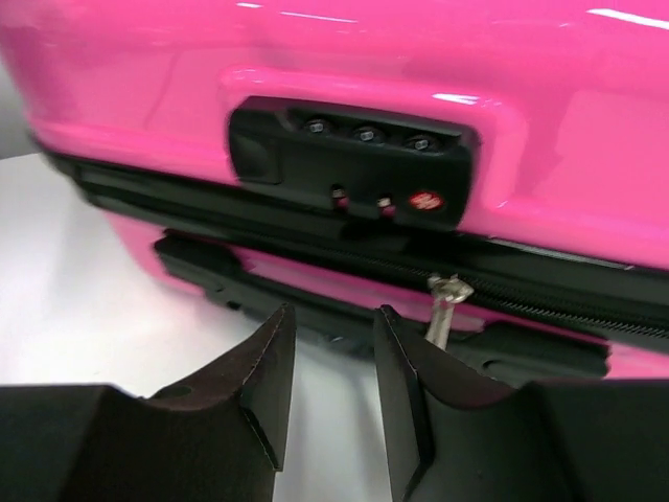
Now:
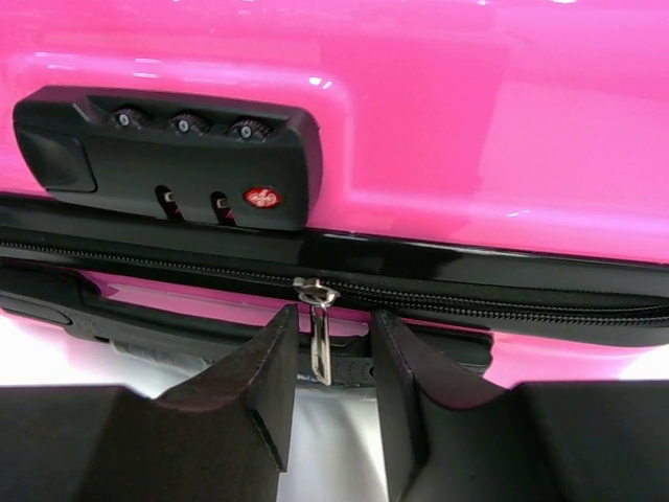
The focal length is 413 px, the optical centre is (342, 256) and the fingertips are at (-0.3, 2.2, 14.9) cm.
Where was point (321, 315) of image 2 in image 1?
[444, 308]
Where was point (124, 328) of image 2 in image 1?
[264, 299]
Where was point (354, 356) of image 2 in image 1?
[472, 349]
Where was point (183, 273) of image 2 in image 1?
[329, 259]
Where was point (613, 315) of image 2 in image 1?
out of view
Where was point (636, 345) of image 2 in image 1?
out of view
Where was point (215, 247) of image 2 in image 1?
[368, 239]
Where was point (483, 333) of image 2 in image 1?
[599, 342]
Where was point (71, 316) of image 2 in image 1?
[225, 284]
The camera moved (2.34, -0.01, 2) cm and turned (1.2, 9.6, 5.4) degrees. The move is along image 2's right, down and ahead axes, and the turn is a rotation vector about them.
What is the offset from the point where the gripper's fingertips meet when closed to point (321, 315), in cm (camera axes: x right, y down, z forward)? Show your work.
Match in image 1: (444, 308)
Lens distortion: small
With the camera's turn undone = (444, 308) rotated by (-1.2, -9.6, -5.4) degrees = (378, 309)
Parallax in x = 378 - 321 = 57 px
Pixels from centre = 378 - 342 = 36 px
Depth = (focal length * move right - pixels from centre * move ahead) / parallax = (413 * 2.34 - 36 * 2) / 57 = (966.42 - 72) / 57 = 894.42 / 57 = 15.7 cm
Right of the camera = (x - centre x) * depth / focal length = (321 - 342) * 15.7 / 413 = -0.8 cm
Down from the camera = (y - centre y) * depth / focal length = (315 - 256) * 15.7 / 413 = 2.2 cm
From the fingertips = (right, down, depth) - fingertips = (-0.8, 2.2, 15.7) - (-0.3, 2.2, 14.9) = (-0.5, 0.0, 0.8) cm
Would the fingertips close on that exact spot? yes
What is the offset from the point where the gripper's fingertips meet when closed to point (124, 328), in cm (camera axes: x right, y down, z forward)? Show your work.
Match in image 1: (264, 299)
Lens distortion: small
With the camera's turn undone = (264, 299) rotated by (-1.2, -9.6, -5.4) degrees = (194, 321)
Parallax in x = 194 - 124 = 70 px
Pixels from centre = 194 - 342 = -148 px
Depth = (focal length * move right - pixels from centre * move ahead) / parallax = (413 * 2.34 - (-148) * 2) / 70 = (966.42 - (-296)) / 70 = 1262.42 / 70 = 18.0 cm
Right of the camera = (x - centre x) * depth / focal length = (124 - 342) * 18.0 / 413 = -9.5 cm
Down from the camera = (y - centre y) * depth / focal length = (328 - 256) * 18.0 / 413 = 3.1 cm
From the fingertips = (right, down, depth) - fingertips = (-9.5, 3.1, 18.0) - (-0.3, 2.2, 14.9) = (-9.2, 0.9, 3.1) cm
Would the fingertips close on that exact spot? no
